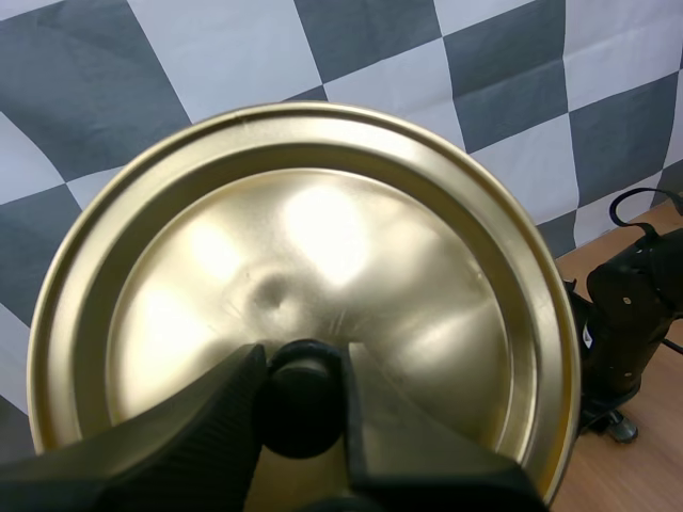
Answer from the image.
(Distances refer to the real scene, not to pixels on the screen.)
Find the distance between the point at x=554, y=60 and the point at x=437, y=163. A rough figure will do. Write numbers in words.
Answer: Five hundred five millimetres.
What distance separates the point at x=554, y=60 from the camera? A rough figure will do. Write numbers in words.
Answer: Five hundred thirty-three millimetres.
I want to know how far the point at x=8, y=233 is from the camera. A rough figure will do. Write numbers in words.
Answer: Four hundred sixty-one millimetres.
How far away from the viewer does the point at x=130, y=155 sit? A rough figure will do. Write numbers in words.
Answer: Four hundred sixty-one millimetres.
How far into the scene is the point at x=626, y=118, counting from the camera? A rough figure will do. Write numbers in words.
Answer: Five hundred ninety-three millimetres.
